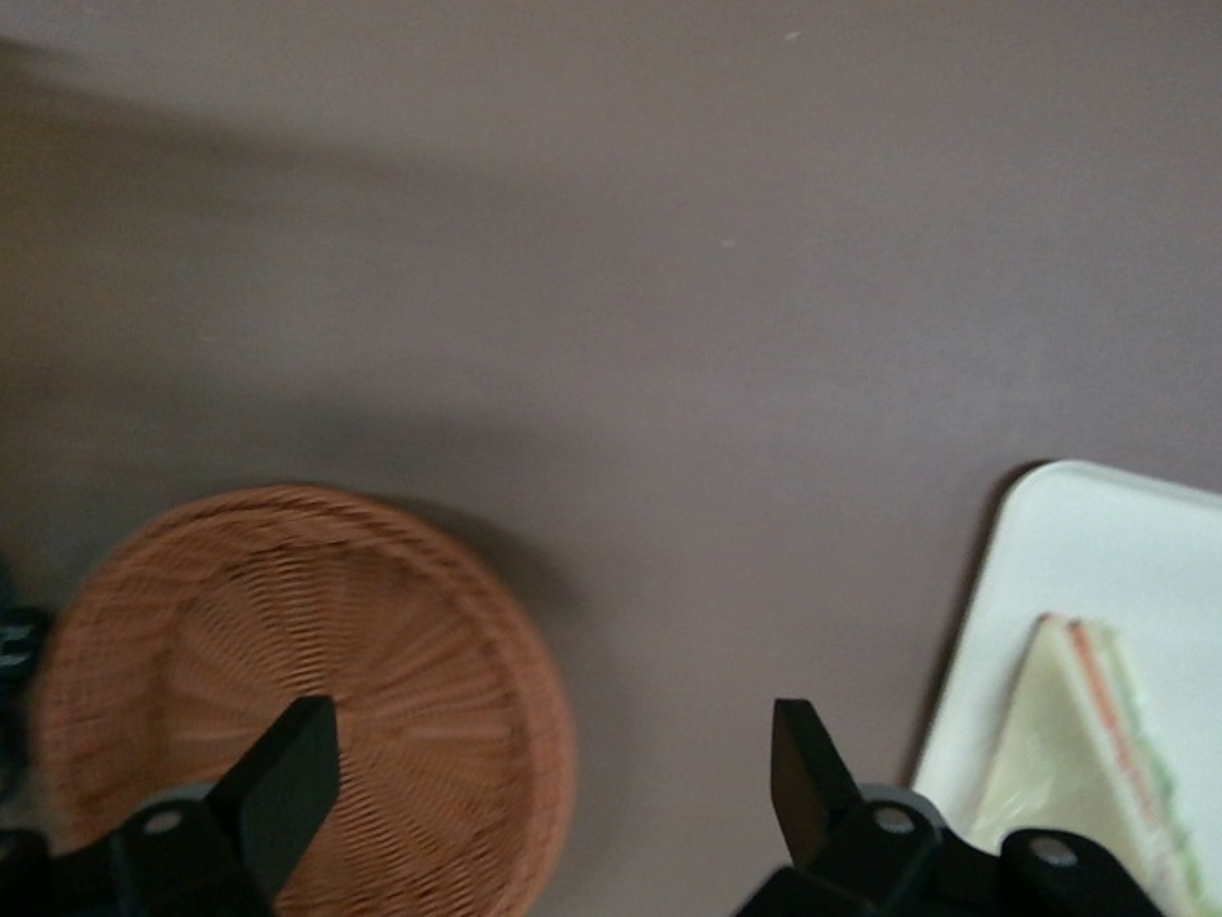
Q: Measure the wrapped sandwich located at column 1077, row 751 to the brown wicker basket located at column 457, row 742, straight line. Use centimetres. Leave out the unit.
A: 36.3
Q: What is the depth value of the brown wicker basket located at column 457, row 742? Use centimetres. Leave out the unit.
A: 43.4
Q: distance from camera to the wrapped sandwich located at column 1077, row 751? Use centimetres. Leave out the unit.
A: 43.0
